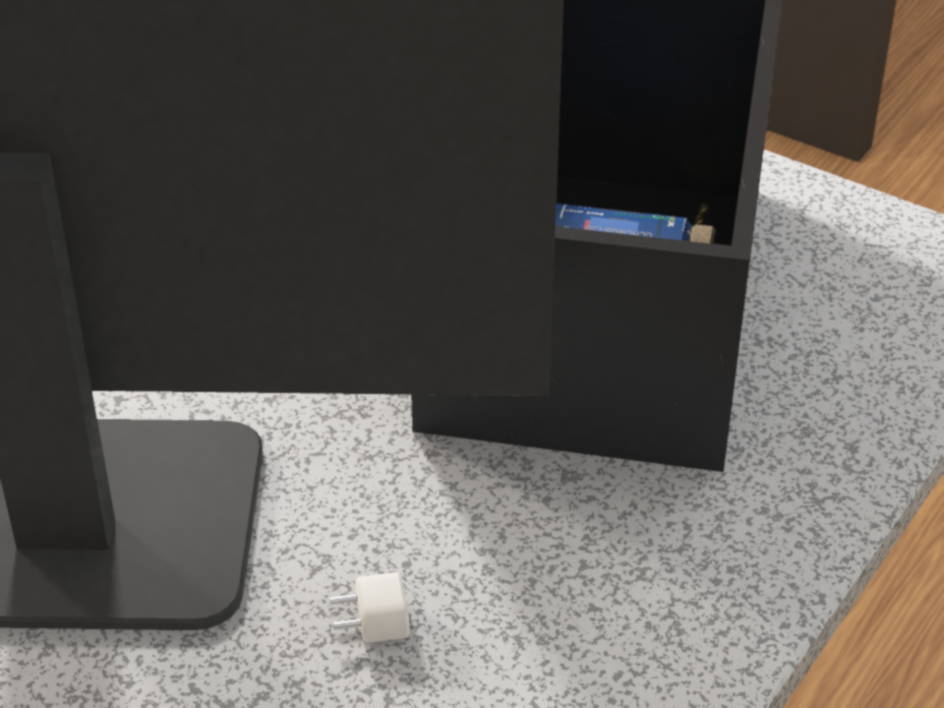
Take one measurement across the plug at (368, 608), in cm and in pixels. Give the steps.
True span: about 3.8 cm
Endpoints: (365, 576), (373, 641)
Apparent span = sqrt((373 - 365)^2 + (641 - 576)^2) = 65 px
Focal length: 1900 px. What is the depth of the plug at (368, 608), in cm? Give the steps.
Depth = focal length * true span / apparent span = 1900 * 3.8 / 65 = 111.1 cm
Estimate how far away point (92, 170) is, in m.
0.980
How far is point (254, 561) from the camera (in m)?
1.137
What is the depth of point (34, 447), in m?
1.076
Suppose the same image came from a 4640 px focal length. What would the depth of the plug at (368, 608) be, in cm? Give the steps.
Depth = focal length * true span / apparent span = 4640 * 3.8 / 65 = 271.3 cm
